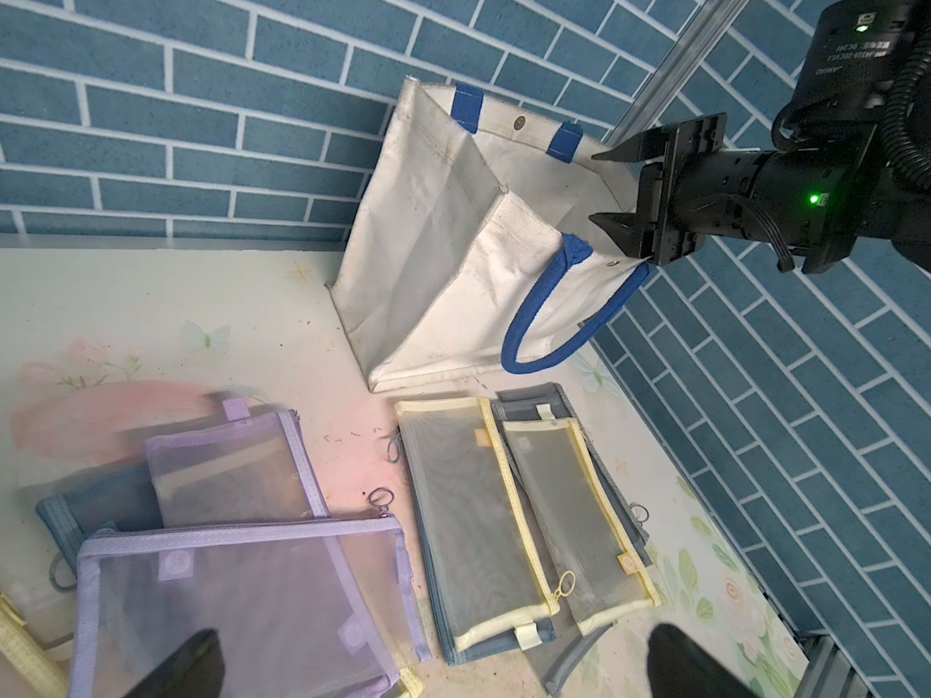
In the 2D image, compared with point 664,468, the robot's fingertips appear lower.
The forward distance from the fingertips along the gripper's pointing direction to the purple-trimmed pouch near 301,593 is 0.165 meters.
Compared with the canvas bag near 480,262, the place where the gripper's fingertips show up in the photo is lower.
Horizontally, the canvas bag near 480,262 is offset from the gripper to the right.
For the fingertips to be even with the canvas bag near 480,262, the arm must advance 0.319 meters.
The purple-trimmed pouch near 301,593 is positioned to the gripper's left.
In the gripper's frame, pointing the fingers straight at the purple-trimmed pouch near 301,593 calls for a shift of 0.102 meters left and 0.192 meters down.
